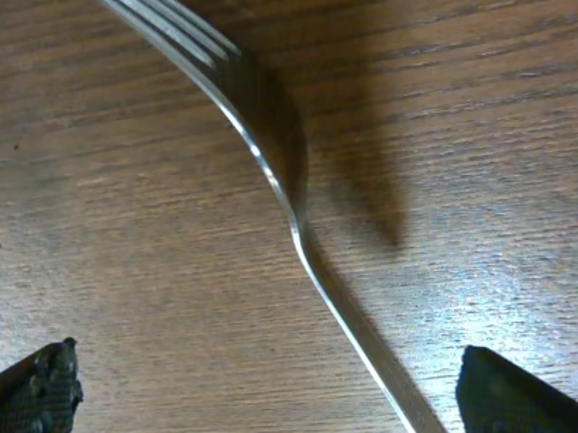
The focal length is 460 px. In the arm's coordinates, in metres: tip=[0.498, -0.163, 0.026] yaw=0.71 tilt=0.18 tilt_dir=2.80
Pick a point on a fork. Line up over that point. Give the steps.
Fork: pixel (216, 61)
Spot straight below the gripper: (274, 297)
Error right in the picture ≈ -0.012 m
Error up in the picture ≈ 0.061 m
Picture right, in the arm's axes = (cos(yaw), sin(yaw)) = (cos(0.71), sin(0.71)) = (0.758, 0.652)
Picture up, in the arm's axes = (-sin(yaw), cos(yaw)) = (-0.652, 0.758)
Move = error right × picture right + error up × picture up = -0.012 × (0.758, 0.652) + 0.061 × (-0.652, 0.758) = (-0.049, 0.038) m
Goal = tip + move = (0.498, -0.163) + (-0.049, 0.038) = (0.449, -0.125) m
Length of the move = √((-0.049)² + 0.038²) = 0.062 m
Lined up already (within 0.02 m)? 0.062 ≥ 0.02, so no
